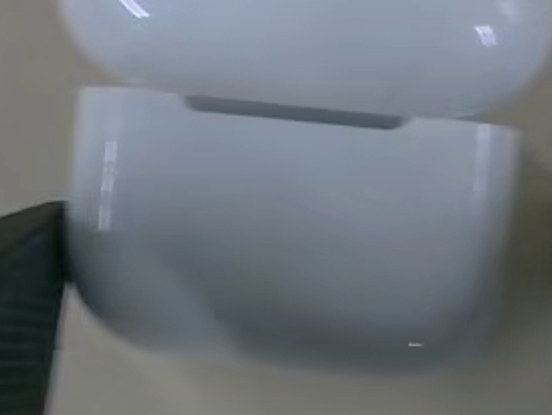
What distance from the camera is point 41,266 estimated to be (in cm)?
8.5

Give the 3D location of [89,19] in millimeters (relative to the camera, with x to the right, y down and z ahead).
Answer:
(-19, -19, 79)

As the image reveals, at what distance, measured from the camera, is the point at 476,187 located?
8.2cm

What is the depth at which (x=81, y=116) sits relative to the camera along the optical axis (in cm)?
8.9

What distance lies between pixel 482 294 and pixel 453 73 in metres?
0.025

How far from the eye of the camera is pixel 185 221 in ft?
0.278

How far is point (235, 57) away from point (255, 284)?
0.97 inches

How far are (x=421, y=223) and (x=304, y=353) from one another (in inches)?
0.78

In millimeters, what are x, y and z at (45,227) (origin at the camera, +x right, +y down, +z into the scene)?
(-25, 2, 86)

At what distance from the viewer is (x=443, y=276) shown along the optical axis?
0.275 ft

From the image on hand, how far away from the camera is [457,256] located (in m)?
0.083

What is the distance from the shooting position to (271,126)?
82 millimetres

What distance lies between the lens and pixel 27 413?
8.0 cm

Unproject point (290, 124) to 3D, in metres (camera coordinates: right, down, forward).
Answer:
(0.001, -0.009, 0.082)

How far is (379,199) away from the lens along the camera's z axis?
0.082 meters
